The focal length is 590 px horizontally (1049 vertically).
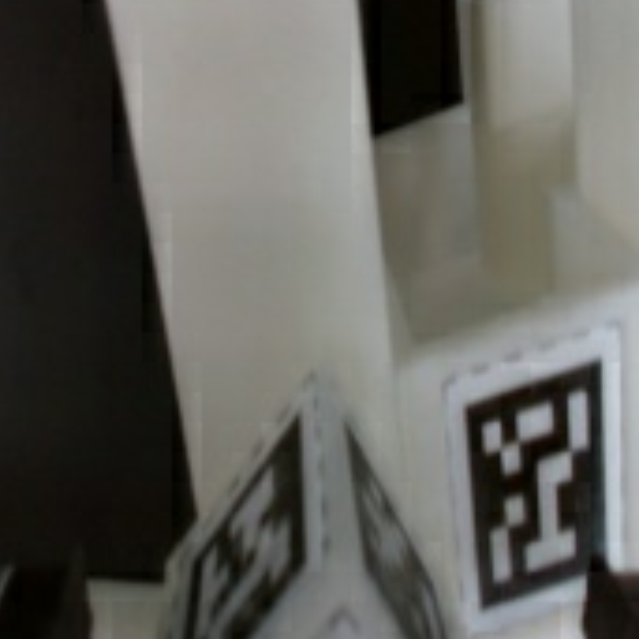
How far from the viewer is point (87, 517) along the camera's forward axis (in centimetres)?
19.5

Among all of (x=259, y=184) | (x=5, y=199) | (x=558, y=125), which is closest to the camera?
(x=259, y=184)

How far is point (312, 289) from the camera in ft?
0.267

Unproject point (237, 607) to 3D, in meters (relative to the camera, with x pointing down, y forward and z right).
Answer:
(0.018, 0.067, -0.009)

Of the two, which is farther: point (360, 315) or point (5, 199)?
point (5, 199)

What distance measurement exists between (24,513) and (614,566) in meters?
0.175

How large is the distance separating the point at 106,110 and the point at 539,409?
13.3 cm

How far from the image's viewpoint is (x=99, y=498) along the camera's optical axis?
0.194 meters

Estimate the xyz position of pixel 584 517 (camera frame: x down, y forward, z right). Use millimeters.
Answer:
(17, 91, 40)

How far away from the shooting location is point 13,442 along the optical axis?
188 millimetres

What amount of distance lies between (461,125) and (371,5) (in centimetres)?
3.4

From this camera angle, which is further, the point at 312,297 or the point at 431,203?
the point at 431,203

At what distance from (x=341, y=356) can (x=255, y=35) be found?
0.027 m

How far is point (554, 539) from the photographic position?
0.092 metres

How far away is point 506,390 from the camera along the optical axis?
0.087 meters

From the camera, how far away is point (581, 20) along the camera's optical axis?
10.1 cm

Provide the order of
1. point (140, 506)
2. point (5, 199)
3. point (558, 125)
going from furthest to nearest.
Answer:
point (140, 506), point (5, 199), point (558, 125)

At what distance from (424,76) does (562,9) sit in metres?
0.040

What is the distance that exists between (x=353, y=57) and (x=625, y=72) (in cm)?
4.5

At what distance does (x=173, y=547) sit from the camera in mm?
199

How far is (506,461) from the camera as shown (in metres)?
0.089

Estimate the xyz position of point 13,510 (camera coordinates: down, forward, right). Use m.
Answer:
(0.035, 0.192, -0.101)

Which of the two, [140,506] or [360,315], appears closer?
[360,315]
